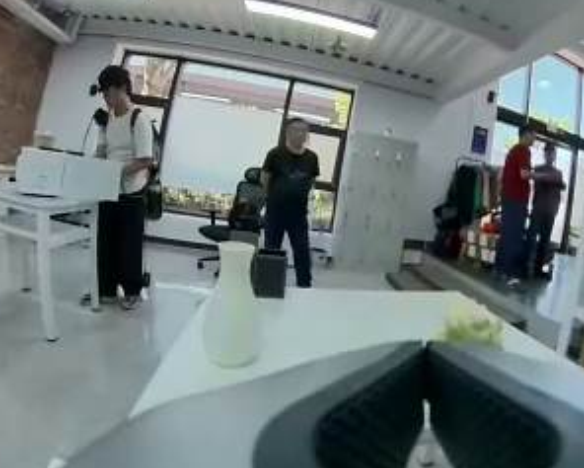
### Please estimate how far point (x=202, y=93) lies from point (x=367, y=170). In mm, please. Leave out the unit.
2618

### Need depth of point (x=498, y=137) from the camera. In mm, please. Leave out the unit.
3939

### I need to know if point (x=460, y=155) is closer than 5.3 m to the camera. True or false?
true

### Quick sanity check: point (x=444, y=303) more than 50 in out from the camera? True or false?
false

